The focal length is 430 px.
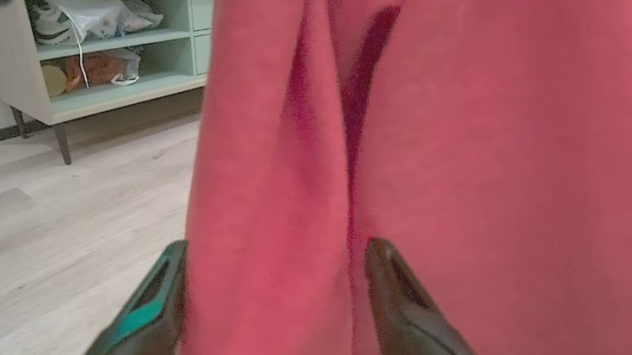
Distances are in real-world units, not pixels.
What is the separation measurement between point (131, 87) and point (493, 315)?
1595 mm

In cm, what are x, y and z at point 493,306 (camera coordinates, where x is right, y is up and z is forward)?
(5.3, -3.9, 13.3)

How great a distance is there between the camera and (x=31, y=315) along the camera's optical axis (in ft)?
2.53

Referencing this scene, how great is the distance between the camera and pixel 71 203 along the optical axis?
1.13m

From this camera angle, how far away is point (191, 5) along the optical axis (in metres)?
1.49

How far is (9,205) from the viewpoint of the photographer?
1.11 meters

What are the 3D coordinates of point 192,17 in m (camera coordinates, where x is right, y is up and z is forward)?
(-0.439, 0.569, 1.506)

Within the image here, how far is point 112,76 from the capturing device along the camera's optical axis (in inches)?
59.31

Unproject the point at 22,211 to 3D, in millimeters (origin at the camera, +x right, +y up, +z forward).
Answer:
(-789, -91, 1089)

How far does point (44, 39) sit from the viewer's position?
132.9 centimetres

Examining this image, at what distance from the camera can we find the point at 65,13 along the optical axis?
1.30 m

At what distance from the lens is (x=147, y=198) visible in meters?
1.17

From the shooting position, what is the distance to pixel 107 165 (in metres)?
1.34
